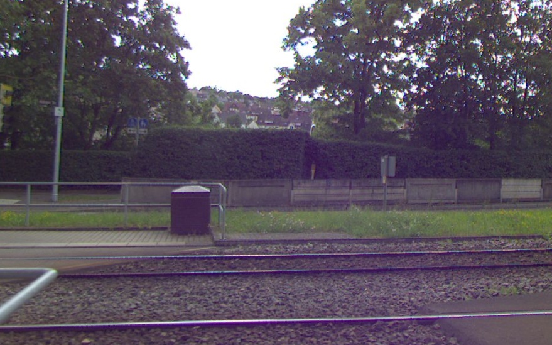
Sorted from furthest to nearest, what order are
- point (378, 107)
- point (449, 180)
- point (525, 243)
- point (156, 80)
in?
point (378, 107) → point (156, 80) → point (449, 180) → point (525, 243)

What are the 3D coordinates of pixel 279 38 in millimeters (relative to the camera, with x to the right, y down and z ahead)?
(217, -5962, 28430)

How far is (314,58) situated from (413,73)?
4489 mm

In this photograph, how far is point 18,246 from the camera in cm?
995

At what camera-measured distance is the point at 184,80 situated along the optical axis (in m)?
29.1

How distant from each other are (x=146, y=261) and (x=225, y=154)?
16665mm

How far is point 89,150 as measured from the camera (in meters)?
26.2

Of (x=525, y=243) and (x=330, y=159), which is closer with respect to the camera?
(x=525, y=243)

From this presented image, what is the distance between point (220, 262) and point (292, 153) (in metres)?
16.4

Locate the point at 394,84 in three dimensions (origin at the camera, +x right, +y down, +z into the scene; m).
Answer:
(6.22, -4.43, 31.81)

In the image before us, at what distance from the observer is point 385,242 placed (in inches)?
434

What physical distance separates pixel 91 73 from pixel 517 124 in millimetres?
18194

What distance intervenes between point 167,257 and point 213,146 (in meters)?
16.4

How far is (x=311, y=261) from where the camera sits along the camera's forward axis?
335 inches

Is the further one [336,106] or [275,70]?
[336,106]

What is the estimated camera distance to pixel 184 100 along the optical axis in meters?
28.6

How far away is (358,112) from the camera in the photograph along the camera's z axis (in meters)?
28.8

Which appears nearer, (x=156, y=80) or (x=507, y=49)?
(x=507, y=49)

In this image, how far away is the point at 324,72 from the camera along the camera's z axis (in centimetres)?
2514

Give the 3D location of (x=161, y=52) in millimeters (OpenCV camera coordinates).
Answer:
(-5160, -5254, 28587)

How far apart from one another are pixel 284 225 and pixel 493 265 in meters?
4.58

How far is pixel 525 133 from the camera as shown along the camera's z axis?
27.7 meters

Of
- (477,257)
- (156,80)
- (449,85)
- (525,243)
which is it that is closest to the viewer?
(477,257)
